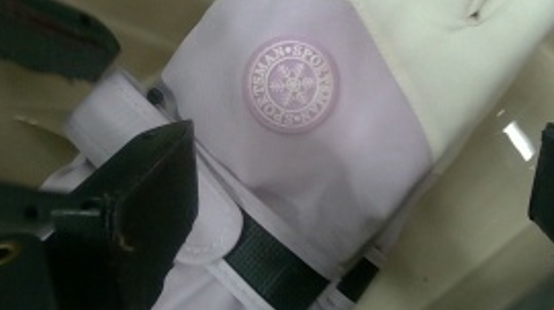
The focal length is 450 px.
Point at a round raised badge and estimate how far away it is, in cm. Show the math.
Pixel: (293, 86)
Edge pixels: (291, 41), (291, 131)
Apparent size = 131 - 41 = 90 px
Actual size ≈ 2.8 cm
Distance from the camera = focal length · actual size / apparent size = 450 · 2.8 / 90 = 14.0 cm
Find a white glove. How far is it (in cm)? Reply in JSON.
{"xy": [368, 15], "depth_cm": 14.3}
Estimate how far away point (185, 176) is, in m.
0.089
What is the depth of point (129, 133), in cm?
13.9
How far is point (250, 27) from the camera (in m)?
0.143
